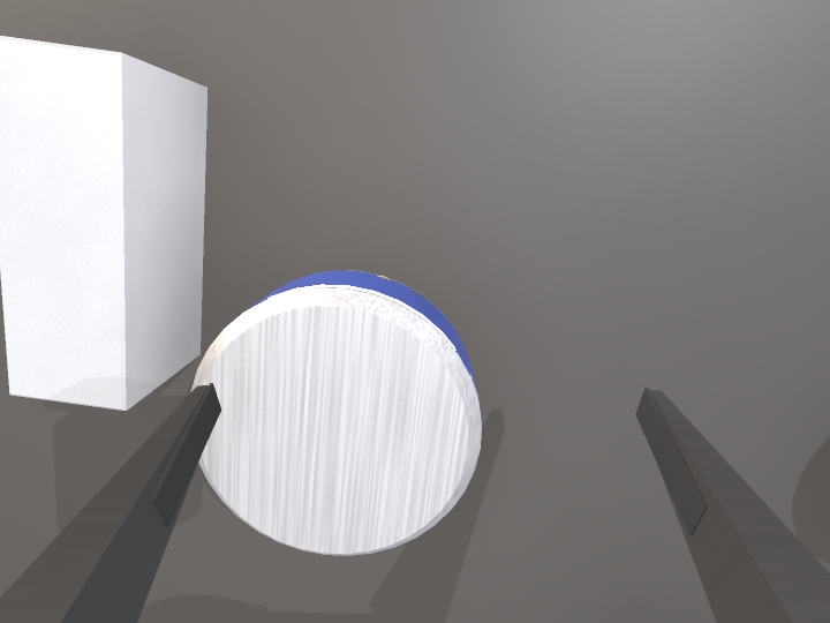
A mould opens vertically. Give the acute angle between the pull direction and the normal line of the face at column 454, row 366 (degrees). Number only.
45
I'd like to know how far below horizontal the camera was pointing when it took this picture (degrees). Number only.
75
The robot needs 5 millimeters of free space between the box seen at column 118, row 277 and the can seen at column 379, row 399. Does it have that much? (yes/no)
Yes
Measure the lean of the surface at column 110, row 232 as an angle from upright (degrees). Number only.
90
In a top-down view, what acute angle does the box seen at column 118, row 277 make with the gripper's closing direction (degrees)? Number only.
82
